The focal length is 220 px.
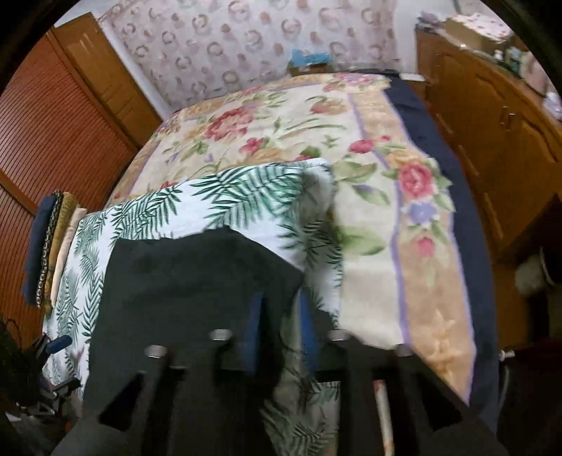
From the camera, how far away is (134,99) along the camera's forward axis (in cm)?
140.2

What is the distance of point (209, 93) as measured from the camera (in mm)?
1670

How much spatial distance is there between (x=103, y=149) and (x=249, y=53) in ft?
4.335

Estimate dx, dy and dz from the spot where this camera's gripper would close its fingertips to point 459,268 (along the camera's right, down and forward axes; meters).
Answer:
(0.364, 0.029, 0.204)

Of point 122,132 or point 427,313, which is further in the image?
point 122,132

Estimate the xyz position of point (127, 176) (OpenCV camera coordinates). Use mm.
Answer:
(-808, -317, 923)

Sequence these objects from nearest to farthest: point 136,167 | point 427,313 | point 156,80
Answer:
1. point 427,313
2. point 136,167
3. point 156,80

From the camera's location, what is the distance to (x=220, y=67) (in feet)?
4.671

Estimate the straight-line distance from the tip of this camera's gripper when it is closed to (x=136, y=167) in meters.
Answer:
1.213

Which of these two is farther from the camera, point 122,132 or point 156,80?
point 156,80

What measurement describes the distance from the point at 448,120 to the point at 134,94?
259.1 centimetres

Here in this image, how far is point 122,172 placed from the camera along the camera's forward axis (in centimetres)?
104.9

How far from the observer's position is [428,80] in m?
1.034

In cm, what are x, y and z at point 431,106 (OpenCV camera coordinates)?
(114.5, -98.7, 113.9)

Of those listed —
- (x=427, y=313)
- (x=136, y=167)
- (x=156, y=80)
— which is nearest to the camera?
(x=427, y=313)

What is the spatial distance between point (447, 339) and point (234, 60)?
209.8 cm

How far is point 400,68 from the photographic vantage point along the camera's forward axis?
1.165 meters

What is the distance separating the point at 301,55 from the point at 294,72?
0.174 meters

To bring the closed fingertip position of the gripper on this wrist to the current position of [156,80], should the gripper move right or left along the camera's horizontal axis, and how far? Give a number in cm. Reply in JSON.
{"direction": "left", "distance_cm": 121.8}

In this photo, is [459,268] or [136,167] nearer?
[459,268]

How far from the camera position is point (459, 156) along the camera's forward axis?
0.953 m

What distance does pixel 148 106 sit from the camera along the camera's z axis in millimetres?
1629

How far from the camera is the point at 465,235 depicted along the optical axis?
363 mm

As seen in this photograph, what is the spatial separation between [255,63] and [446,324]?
1.998 m

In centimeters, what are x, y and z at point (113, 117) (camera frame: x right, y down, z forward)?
(-105.1, -74.9, 92.3)

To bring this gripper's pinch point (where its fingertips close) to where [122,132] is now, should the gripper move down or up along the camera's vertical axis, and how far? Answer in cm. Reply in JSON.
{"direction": "up", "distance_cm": 70.3}

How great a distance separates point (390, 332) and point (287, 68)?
188.5 cm
